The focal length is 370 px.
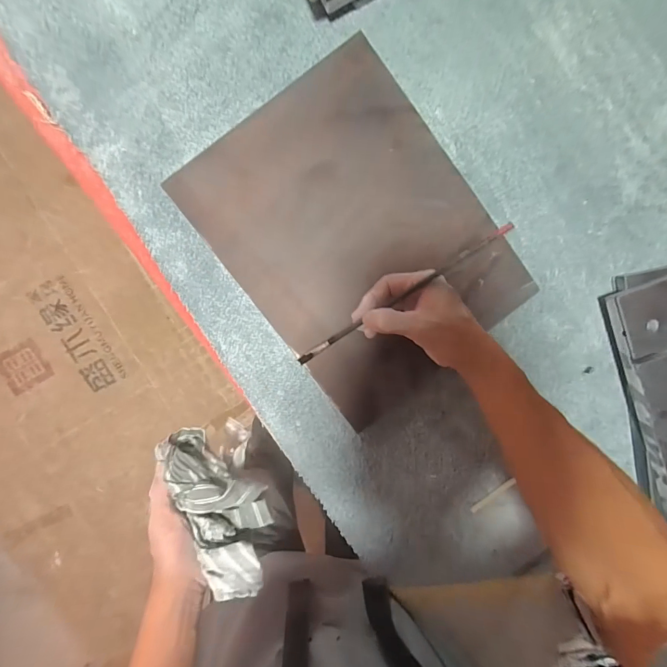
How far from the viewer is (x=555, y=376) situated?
482mm

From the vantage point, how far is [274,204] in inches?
16.50

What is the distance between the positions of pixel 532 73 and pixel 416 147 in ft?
0.597

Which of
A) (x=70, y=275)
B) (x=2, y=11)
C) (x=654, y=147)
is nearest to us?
(x=2, y=11)

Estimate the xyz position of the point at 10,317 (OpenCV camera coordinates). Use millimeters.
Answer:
(-1008, -49, 1140)

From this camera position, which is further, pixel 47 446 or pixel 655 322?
pixel 47 446

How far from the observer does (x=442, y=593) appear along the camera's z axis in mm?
485

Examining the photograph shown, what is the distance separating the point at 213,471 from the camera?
42.2cm

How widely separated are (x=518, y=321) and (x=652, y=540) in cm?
26.3

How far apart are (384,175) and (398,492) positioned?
395 mm

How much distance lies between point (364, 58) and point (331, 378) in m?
0.371

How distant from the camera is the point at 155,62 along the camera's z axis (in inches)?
16.55

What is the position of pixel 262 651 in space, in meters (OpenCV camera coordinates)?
(-0.087, 0.386, 0.443)

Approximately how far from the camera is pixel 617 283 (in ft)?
1.548

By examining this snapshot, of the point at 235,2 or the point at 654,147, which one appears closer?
the point at 235,2

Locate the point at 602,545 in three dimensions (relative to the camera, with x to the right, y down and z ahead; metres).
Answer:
(0.214, 0.169, 0.290)

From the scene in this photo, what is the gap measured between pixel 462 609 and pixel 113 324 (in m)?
1.178

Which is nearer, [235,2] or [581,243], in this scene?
[235,2]

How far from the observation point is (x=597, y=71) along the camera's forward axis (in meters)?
0.460

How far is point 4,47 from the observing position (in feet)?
1.358

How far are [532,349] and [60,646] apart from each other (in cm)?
220.1

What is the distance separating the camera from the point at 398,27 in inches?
17.25

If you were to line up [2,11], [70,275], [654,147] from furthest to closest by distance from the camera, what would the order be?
[70,275]
[654,147]
[2,11]
